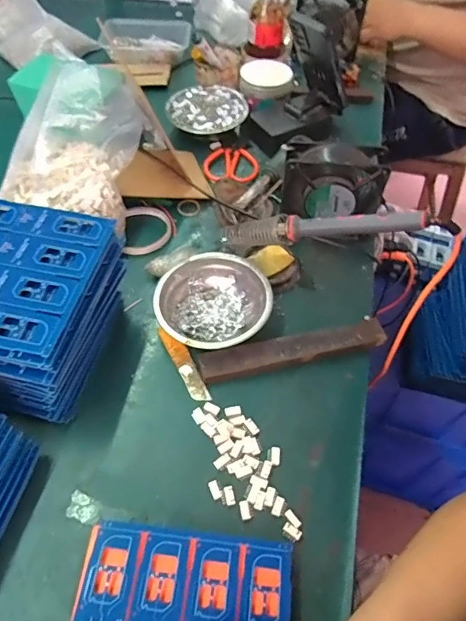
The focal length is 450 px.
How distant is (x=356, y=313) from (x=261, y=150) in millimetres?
325

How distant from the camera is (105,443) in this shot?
1.491 feet

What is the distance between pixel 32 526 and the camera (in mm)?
407

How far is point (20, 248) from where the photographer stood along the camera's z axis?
0.43 m

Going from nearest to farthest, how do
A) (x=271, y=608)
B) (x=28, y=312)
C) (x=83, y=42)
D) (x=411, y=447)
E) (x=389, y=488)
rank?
(x=271, y=608) < (x=28, y=312) < (x=83, y=42) < (x=411, y=447) < (x=389, y=488)

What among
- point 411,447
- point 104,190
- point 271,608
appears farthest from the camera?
point 411,447

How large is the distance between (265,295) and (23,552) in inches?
13.27

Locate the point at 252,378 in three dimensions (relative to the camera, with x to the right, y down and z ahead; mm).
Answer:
(21, 73, 488)

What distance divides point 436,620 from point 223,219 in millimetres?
487

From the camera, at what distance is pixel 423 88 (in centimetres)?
109.1

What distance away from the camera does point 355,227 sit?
45.6cm

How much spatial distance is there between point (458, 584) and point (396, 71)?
1130 mm

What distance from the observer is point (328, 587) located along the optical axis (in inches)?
14.71

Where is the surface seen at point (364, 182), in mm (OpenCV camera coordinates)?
(154, -150, 530)

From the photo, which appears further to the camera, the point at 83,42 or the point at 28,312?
the point at 83,42

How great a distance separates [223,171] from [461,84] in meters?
0.70

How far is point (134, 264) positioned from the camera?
57.8 cm

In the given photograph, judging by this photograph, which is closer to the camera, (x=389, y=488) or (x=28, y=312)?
(x=28, y=312)

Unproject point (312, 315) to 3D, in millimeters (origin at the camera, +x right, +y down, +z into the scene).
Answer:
(96, 6, 544)

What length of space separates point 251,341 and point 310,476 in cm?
15.2

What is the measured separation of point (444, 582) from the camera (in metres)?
0.33

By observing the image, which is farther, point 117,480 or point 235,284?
point 235,284

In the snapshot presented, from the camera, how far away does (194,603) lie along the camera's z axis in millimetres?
349
